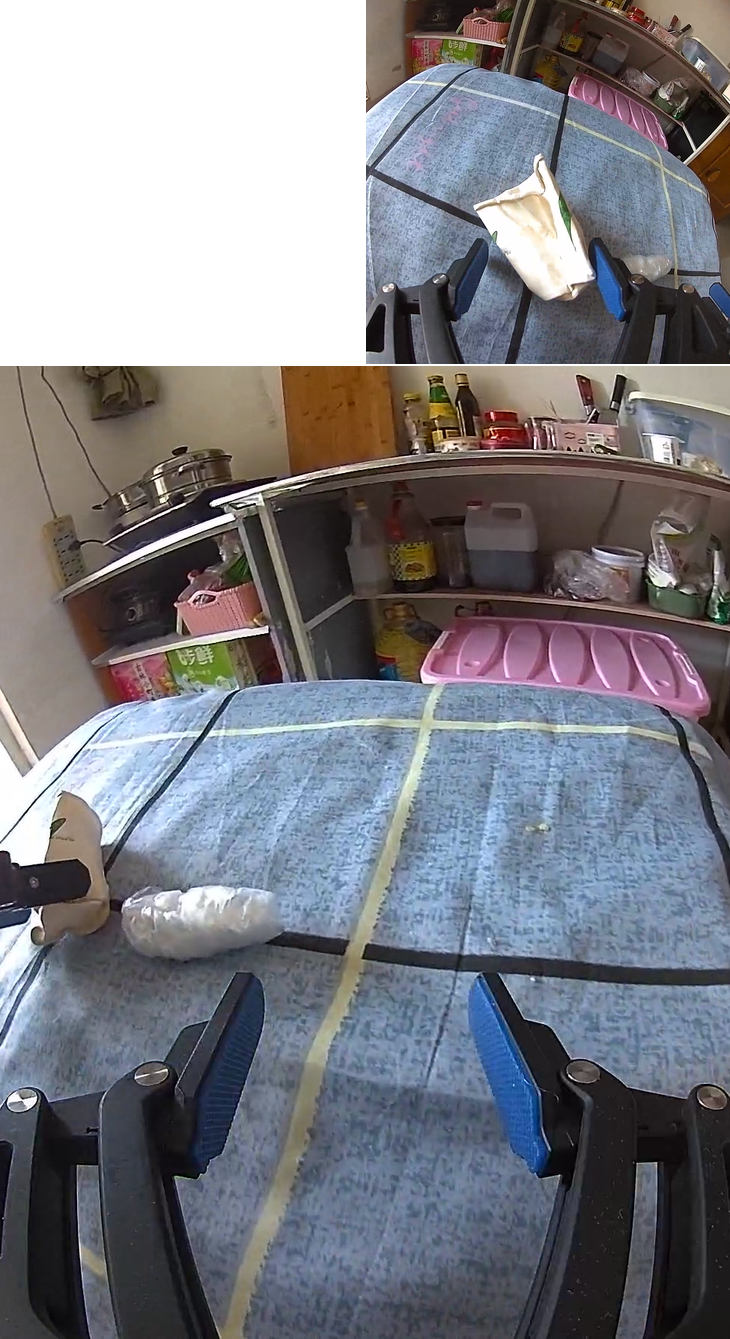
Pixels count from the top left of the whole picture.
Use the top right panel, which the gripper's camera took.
is the crumpled cream carton seen at x=540, y=236 closer than 200 mm to the camera
True or false? True.
Distance from the blue checked cloth seen at x=424, y=153 to the crumpled cream carton seen at x=540, y=236? 126 mm.
How far is the spot at x=498, y=323 located from the spot at x=576, y=350? 62 mm.
Give me the range from the camera to the blue checked cloth seen at x=424, y=153. 143 mm.
Please report the distance between the lens and the spot at x=615, y=313. 65 mm.
Between the spot at x=559, y=116 and the spot at x=539, y=44, which is further from where the shot was taken? The spot at x=539, y=44.
ok so the spot at x=483, y=296 and the spot at x=627, y=277, which one is further away from the camera in this shot The spot at x=483, y=296.
Is distance camera to the spot at x=576, y=350 smaller than 200 mm? True or false? True.
